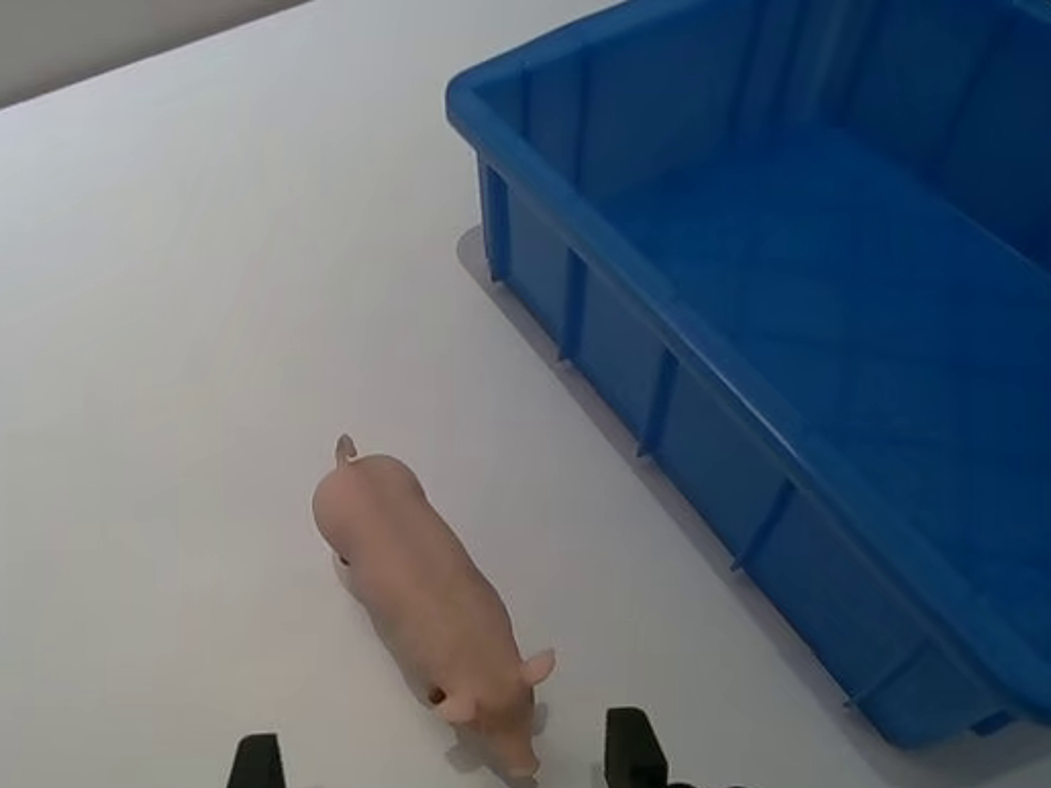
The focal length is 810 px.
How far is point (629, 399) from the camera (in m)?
0.251
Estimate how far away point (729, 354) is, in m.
0.184
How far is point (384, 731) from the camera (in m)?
0.215
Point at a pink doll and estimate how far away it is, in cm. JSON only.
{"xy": [415, 580], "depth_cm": 19.7}
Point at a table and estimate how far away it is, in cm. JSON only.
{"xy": [27, 409], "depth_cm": 29.2}
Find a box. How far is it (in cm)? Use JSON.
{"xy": [680, 421], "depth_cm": 22.5}
